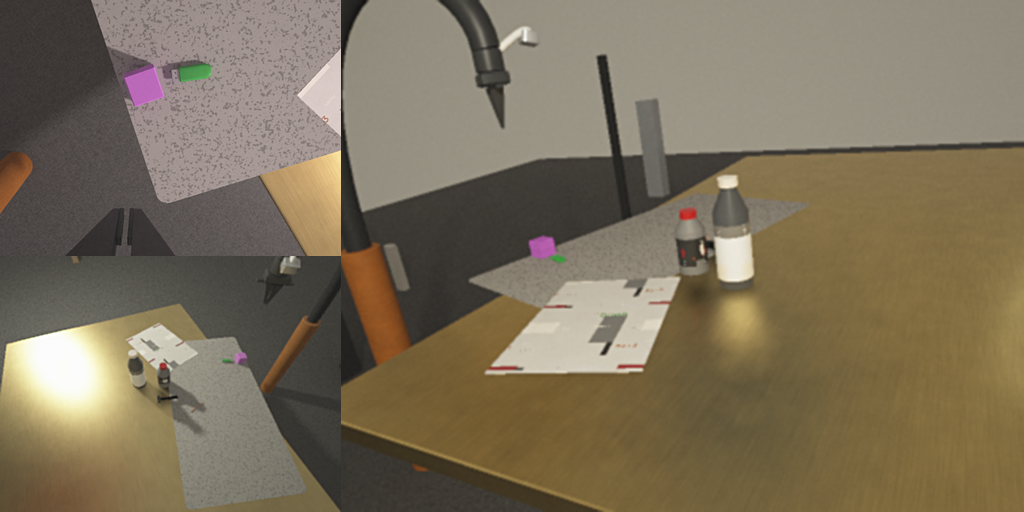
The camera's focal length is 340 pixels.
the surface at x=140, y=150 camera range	1.07 m
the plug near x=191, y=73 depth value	0.40 m
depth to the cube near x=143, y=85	0.38 m
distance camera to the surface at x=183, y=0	0.39 m
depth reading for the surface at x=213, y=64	0.41 m
